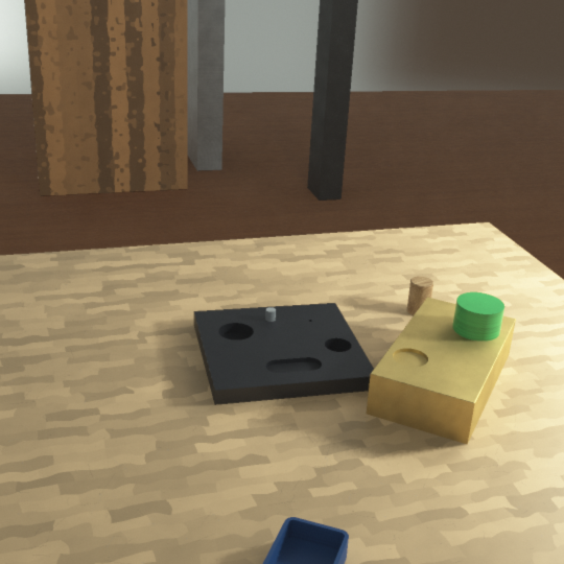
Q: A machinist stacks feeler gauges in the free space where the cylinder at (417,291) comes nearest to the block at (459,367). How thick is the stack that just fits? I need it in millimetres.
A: Approximately 39 mm.
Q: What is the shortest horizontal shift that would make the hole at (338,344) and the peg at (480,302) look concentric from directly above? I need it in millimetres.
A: Approximately 151 mm.
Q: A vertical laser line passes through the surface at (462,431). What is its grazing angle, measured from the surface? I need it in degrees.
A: Approximately 0 degrees.
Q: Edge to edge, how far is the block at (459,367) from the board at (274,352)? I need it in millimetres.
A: Approximately 5 mm.
